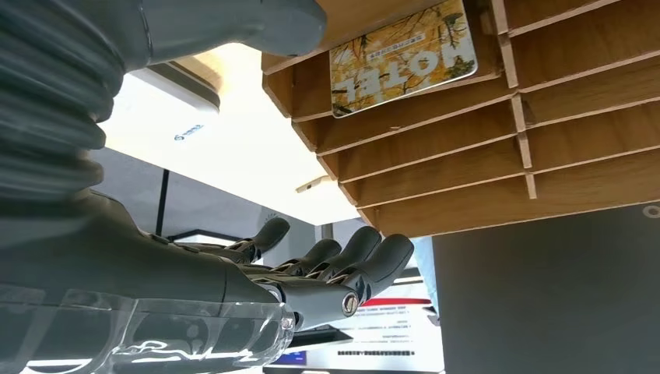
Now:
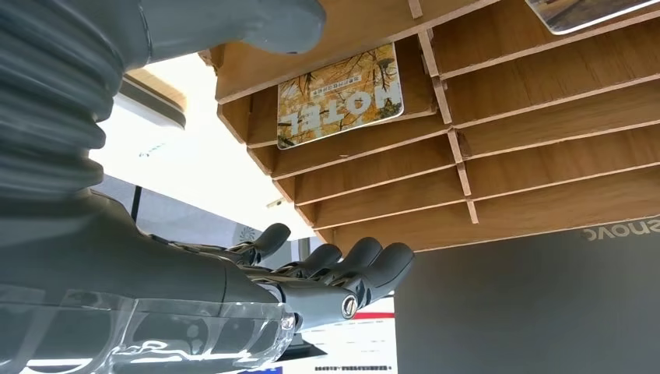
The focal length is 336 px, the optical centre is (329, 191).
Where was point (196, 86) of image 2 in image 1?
[231, 64]
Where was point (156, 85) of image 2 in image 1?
[191, 65]
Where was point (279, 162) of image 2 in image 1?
[325, 136]
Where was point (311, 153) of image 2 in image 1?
[361, 125]
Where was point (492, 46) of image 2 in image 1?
out of view
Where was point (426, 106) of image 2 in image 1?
[489, 69]
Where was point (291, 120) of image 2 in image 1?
[347, 86]
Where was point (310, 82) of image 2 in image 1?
[365, 45]
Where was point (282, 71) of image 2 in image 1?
[334, 35]
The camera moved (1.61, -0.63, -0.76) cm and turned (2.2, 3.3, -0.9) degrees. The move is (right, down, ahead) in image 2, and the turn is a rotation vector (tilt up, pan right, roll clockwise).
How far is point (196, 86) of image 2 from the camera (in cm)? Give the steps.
In image 1: (231, 64)
Lens distortion: small
Without the rotation = (231, 64) rotated by (-2.2, -3.3, 0.9) degrees = (213, 75)
Shift in x = 213 - 196 = 17 px
Pixels from centre = 213 - 329 = -116 px
Depth = (focal length · move right - pixels from centre · move ahead) / shift = (336 · 1.61 - (-116) · (-0.76)) / 17 = (540.96 - 88.16) / 17 = 452.8 / 17 = 26.6 cm
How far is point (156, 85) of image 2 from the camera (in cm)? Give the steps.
In image 1: (191, 65)
Lens distortion: small
Without the rotation = (191, 65) rotated by (-2.2, -3.3, 0.9) degrees = (172, 74)
Shift in x = 172 - 156 = 16 px
Pixels from centre = 172 - 329 = -157 px
Depth = (focal length · move right - pixels from centre · move ahead) / shift = (336 · 1.61 - (-157) · (-0.76)) / 16 = (540.96 - 119.32) / 16 = 421.64 / 16 = 26.4 cm
